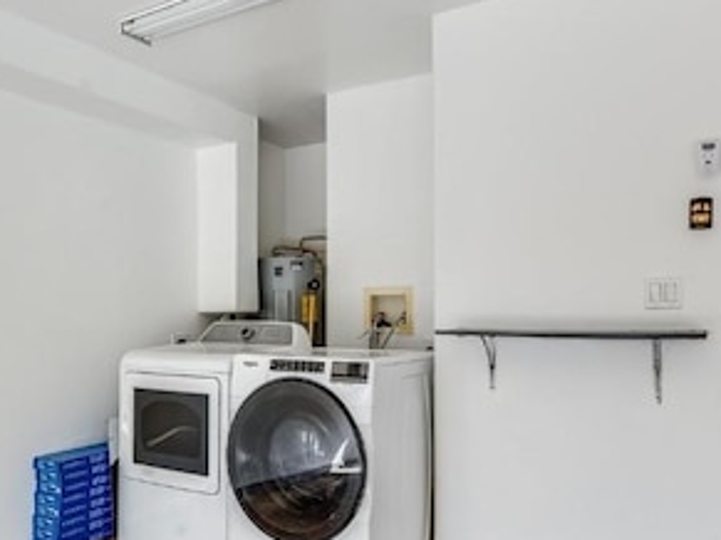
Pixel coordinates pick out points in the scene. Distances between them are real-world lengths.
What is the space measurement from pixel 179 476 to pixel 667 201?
2277 mm

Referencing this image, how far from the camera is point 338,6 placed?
272 centimetres

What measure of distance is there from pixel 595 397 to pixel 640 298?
0.41 metres

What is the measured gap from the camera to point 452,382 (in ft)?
8.80

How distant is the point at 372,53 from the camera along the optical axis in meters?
3.20

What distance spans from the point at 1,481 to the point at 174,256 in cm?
163

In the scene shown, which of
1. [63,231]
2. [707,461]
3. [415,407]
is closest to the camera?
[707,461]

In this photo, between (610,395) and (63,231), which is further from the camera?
(63,231)

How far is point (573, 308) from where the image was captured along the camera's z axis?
97.5 inches

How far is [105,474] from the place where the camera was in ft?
9.87

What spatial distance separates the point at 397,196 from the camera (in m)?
3.62

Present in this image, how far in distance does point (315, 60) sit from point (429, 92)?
662mm

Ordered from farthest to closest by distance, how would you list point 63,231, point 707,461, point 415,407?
point 63,231
point 415,407
point 707,461

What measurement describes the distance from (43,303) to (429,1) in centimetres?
229

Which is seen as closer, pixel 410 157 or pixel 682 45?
pixel 682 45

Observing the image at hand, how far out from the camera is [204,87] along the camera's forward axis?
3625 millimetres

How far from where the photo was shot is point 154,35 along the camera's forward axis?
2882 mm

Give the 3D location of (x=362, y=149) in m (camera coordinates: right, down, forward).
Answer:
(-0.01, -0.68, 3.71)

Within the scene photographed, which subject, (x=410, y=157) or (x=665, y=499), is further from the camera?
(x=410, y=157)

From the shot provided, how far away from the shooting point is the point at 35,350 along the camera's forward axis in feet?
9.68

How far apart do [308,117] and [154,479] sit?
8.23ft

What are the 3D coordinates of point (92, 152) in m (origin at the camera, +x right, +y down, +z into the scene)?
(-1.46, -0.62, 3.32)

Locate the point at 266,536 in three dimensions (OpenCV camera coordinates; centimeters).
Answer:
(-39, 109, 241)
